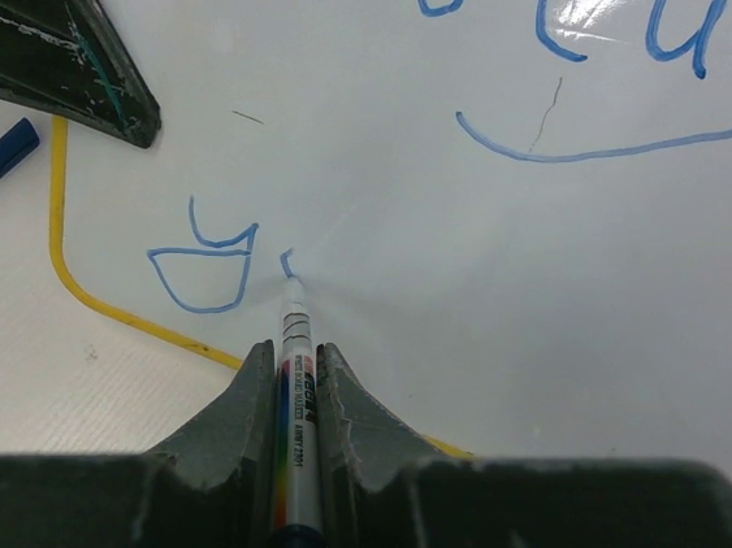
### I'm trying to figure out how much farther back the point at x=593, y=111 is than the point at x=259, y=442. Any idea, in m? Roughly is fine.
0.09

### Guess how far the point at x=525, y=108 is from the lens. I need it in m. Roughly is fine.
0.18

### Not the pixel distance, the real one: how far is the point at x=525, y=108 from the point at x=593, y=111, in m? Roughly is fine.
0.02

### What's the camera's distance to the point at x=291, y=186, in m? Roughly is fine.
0.20

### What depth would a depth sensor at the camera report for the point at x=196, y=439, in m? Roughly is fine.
0.08

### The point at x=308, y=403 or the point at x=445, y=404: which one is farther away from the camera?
point at x=445, y=404

